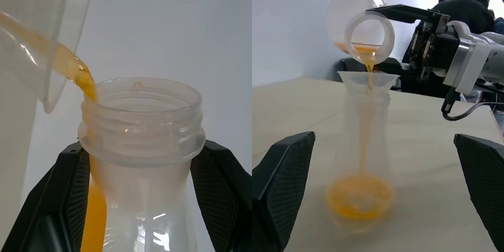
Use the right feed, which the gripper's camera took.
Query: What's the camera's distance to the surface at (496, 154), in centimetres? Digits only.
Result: 7.3
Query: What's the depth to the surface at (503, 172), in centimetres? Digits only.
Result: 6.8
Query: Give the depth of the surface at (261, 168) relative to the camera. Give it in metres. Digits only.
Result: 0.063
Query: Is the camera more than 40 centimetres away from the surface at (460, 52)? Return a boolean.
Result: false
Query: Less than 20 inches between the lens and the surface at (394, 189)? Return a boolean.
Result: true
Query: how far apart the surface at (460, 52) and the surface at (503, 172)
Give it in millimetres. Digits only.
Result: 175
